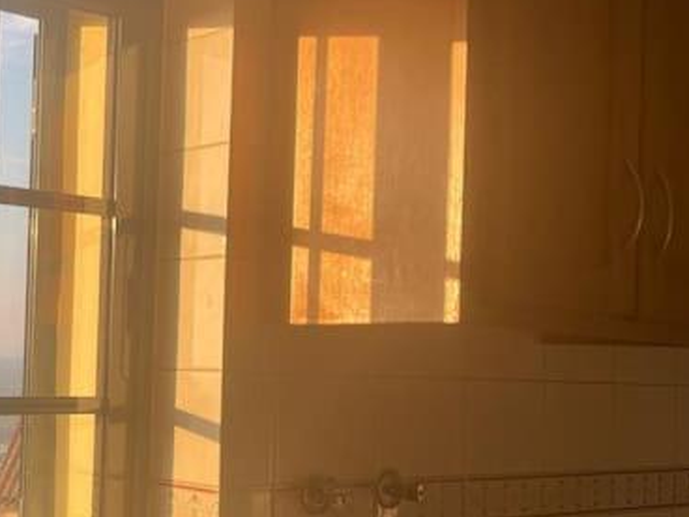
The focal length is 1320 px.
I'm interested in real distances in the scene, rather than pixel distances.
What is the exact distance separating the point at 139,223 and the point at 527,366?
808 mm

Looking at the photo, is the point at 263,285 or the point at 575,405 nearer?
the point at 263,285

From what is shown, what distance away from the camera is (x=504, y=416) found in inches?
92.3

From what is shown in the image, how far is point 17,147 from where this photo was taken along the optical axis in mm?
1862

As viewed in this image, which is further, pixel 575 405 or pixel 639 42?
pixel 575 405

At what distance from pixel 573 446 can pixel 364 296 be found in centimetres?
86

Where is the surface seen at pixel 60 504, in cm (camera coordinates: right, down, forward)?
(-42, 36, 189)

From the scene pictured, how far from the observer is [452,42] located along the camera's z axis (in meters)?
1.72

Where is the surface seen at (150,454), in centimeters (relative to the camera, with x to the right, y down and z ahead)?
(-29, 29, 195)

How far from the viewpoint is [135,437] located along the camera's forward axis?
1946 mm

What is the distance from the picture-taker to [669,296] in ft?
6.62

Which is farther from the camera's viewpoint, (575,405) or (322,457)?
(575,405)

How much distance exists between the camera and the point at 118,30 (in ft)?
6.49

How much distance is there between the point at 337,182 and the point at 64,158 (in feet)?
1.35

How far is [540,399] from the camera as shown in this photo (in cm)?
243

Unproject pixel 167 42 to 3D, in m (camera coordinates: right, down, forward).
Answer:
(-0.27, -0.33, 2.01)

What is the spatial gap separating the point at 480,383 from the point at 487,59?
74cm

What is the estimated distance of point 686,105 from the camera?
2084 millimetres

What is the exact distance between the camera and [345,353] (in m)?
2.04

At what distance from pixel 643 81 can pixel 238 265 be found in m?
0.65

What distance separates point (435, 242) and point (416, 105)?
0.19 m
